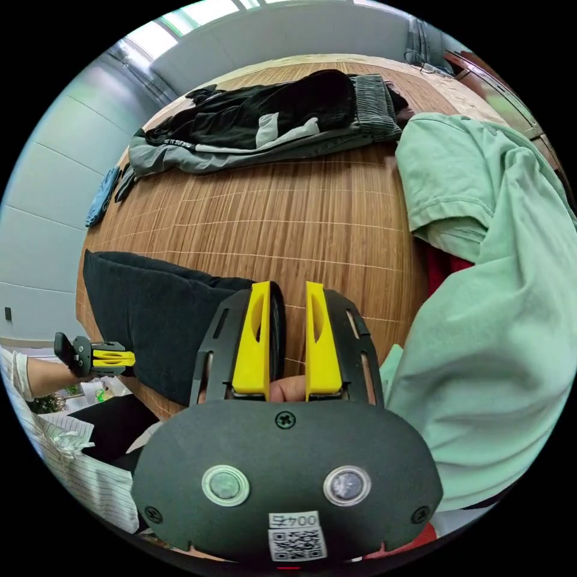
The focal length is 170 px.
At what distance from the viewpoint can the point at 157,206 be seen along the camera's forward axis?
338 mm

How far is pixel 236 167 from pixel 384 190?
11.29 inches

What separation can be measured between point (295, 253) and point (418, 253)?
0.181 metres

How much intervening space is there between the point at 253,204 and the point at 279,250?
103 millimetres

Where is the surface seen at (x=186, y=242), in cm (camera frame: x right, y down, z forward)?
(-21.2, -10.2, 29.3)

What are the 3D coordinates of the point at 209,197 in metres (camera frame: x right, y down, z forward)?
(-0.168, -0.198, 0.292)

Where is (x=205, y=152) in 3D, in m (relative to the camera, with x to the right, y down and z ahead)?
(-0.197, -0.328, 0.278)

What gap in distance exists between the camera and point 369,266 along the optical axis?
0.209 m

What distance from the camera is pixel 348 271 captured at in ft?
0.712

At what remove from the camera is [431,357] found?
0.262ft

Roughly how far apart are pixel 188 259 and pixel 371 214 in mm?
330

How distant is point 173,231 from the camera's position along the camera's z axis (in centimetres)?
30.6

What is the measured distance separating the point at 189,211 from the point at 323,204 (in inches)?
11.08

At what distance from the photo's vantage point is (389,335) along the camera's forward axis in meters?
0.195

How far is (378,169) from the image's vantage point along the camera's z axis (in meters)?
0.216

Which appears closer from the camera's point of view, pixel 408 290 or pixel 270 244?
pixel 408 290

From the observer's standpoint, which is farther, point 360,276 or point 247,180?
point 247,180

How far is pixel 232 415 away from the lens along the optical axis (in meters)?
0.045

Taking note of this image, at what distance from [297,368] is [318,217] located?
22.1 centimetres

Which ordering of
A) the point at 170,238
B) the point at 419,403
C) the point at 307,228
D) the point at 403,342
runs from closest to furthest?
the point at 419,403, the point at 403,342, the point at 307,228, the point at 170,238

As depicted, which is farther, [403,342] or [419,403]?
[403,342]

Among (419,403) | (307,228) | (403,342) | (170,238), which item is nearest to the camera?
(419,403)

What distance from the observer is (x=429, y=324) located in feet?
0.309
